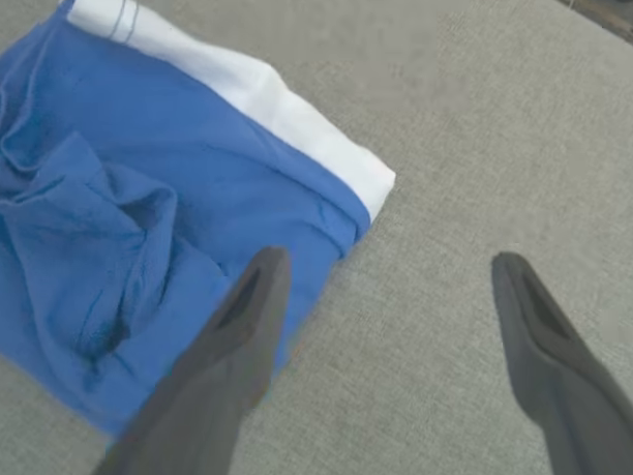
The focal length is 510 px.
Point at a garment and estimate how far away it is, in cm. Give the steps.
Pixel: (73, 221)
Endpoints: (10, 358), (231, 50)
Apparent size = √((231 - 10)² + (358 - 50)²) = 379 px
Actual size ≈ 13.7 cm
Distance from the camera = focal length × actual size / apparent size = 510 × 13.7 / 379 = 18.4 cm
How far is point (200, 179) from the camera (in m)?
0.192
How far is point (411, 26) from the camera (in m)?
0.292
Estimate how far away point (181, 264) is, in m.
0.173
